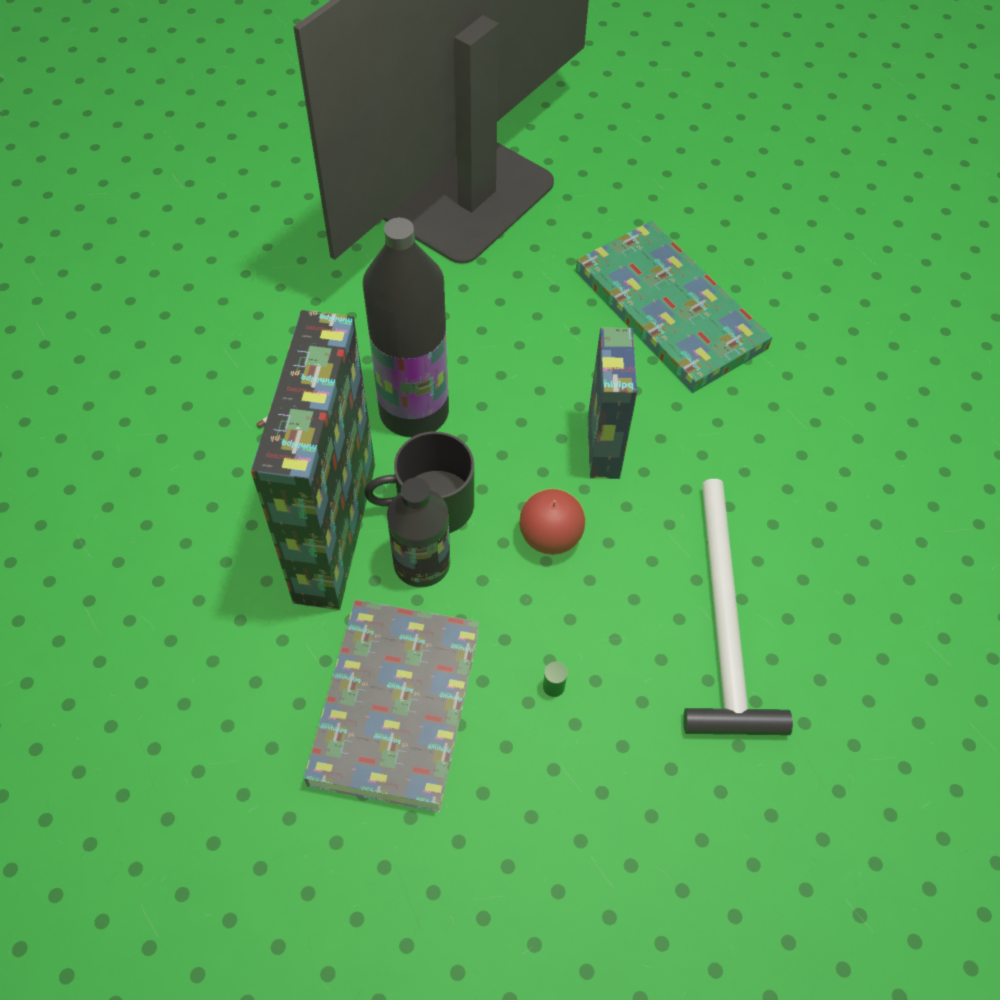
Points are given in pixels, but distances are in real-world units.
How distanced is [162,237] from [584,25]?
664 mm

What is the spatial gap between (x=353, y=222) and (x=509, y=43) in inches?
12.67

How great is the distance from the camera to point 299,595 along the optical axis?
1.24m

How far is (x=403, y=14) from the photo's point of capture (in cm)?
124.8

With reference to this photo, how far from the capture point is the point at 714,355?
1.43 meters

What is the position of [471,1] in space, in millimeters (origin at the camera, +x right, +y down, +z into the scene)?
(-34, -594, 1339)

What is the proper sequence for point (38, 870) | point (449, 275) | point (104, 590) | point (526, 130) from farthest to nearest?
point (526, 130), point (449, 275), point (104, 590), point (38, 870)

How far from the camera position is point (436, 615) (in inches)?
48.34

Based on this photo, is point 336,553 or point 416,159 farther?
point 416,159

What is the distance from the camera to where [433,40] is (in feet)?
4.33

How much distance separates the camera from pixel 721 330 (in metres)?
1.45

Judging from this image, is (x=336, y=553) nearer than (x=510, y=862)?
No

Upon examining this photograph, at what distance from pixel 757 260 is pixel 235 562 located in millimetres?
812

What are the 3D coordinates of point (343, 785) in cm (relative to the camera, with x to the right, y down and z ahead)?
(-15.7, 28.7, 112.8)

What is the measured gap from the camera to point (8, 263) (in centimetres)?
152.1

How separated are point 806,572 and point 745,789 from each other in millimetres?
272

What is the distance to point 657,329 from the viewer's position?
144.6 cm
